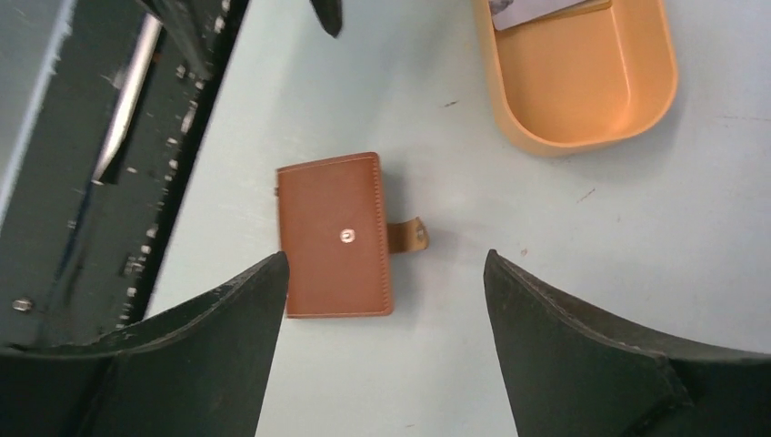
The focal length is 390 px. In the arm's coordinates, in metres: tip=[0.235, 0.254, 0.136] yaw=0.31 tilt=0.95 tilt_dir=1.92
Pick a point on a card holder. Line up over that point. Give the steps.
Card holder: pixel (341, 240)
Where the gripper would land: (397, 252)
Gap right in the picture ~ -0.035 m
Gap up in the picture ~ 0.008 m
Picture right, in the arm's axes = (cos(yaw), sin(yaw)) = (cos(0.31), sin(0.31)) = (0.952, 0.305)
Picture up, in the arm's axes = (-sin(yaw), cos(yaw)) = (-0.305, 0.952)
Move = gap right * picture right + gap up * picture up = -0.035 * (0.952, 0.305) + 0.008 * (-0.305, 0.952) = (-0.036, -0.003) m
Goal = tip + move = (0.235, 0.254) + (-0.036, -0.003) = (0.199, 0.251) m
Length of the move = sqrt((-0.036)**2 + (-0.003)**2) = 0.036 m
Lined up before the move (within 0.02 m)? 0.036 >= 0.02, so no
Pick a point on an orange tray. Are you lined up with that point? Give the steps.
Orange tray: pixel (582, 66)
Where the gripper would land: (397, 252)
Gap right in the picture ~ 0.128 m
Gap up in the picture ~ 0.127 m
Picture right, in the arm's axes = (cos(yaw), sin(yaw)) = (cos(0.31), sin(0.31)) = (0.952, 0.305)
Picture up, in the arm's axes = (-sin(yaw), cos(yaw)) = (-0.305, 0.952)
Move = gap right * picture right + gap up * picture up = 0.128 * (0.952, 0.305) + 0.127 * (-0.305, 0.952) = (0.083, 0.160) m
Goal = tip + move = (0.235, 0.254) + (0.083, 0.160) = (0.318, 0.414) m
Length of the move = sqrt(0.083**2 + 0.160**2) = 0.180 m
Lined up (within 0.02 m)? 0.180 >= 0.02, so no
